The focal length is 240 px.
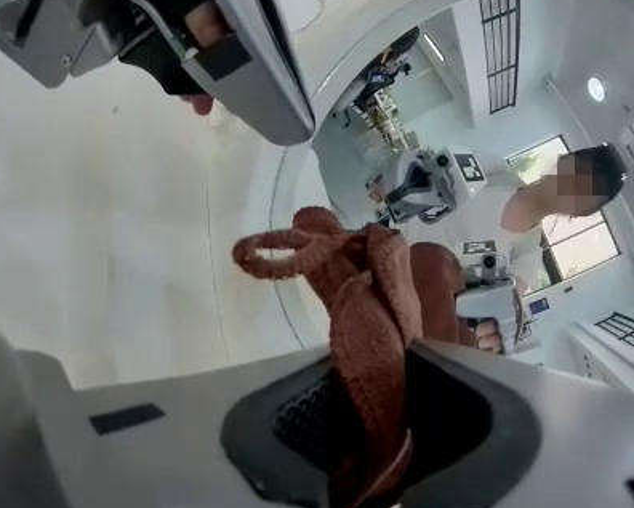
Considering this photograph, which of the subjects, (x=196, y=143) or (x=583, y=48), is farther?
(x=583, y=48)

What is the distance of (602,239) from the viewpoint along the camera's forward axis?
9.966 feet

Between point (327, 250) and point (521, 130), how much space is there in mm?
6853

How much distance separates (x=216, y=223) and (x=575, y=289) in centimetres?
675.3

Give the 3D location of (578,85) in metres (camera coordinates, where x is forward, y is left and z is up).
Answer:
(2.419, -5.465, 3.580)

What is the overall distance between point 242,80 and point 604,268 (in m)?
6.829

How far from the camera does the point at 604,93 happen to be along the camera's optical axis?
1.864m

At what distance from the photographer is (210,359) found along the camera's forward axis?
0.281 m

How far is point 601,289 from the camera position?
3.047m

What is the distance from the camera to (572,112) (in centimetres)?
305.7

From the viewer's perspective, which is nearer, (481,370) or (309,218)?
(481,370)

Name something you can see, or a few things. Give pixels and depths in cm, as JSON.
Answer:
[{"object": "dark red cloth", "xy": [367, 314], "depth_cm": 8.7}]

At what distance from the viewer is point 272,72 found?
3.30 inches

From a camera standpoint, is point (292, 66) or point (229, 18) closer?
point (229, 18)

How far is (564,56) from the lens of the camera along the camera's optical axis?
7.521 feet

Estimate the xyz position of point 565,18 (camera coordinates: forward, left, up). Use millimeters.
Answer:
(1563, -4260, 4319)

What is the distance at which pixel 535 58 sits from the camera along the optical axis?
262.9cm

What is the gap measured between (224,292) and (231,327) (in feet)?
0.132
